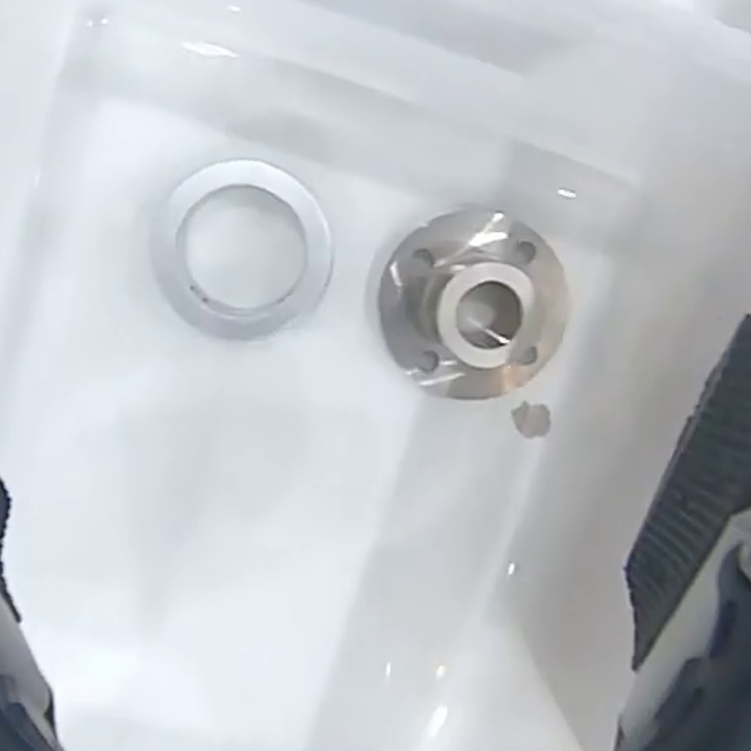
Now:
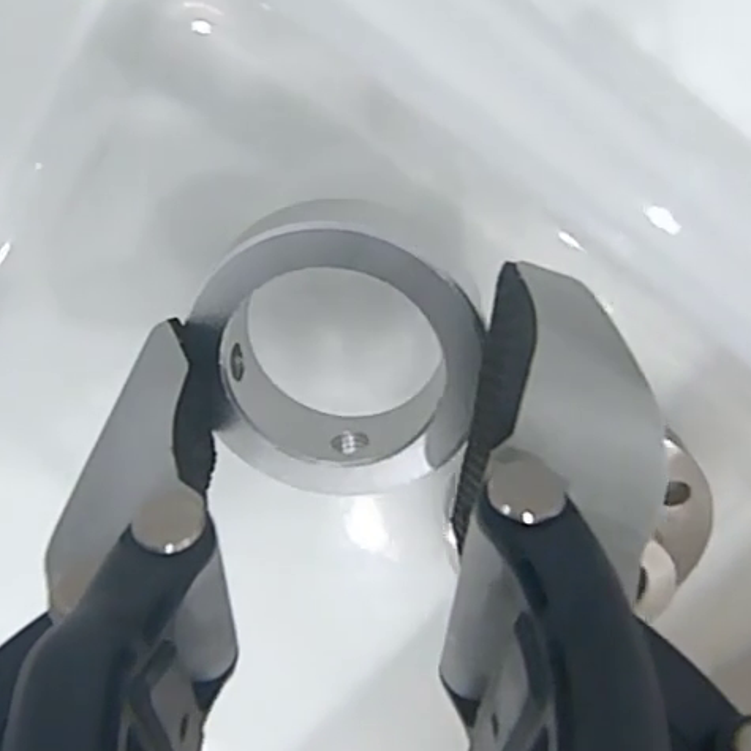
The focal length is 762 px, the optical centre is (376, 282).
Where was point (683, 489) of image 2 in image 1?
[539, 257]
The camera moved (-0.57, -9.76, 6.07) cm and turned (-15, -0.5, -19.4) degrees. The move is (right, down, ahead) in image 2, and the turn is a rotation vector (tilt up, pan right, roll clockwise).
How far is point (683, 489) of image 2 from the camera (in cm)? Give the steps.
Match in image 1: (539, 257)
Lens distortion: small
Corrected for the turn = (539, 257) rotated by (15, 0.5, 19.4) degrees = (585, 115)
Parallax in y = 115 - 489 = -374 px
Pixels from centre = 115 - 282 = -167 px
Depth = (focal length · move down - pixels from centre · move ahead) / parallax = (762 · (-9.76) - (-167) · 6.07) / (-374) = (-7437.12 - (-1013.69)) / (-374) = -6423.43 / (-374) = 17.2 cm
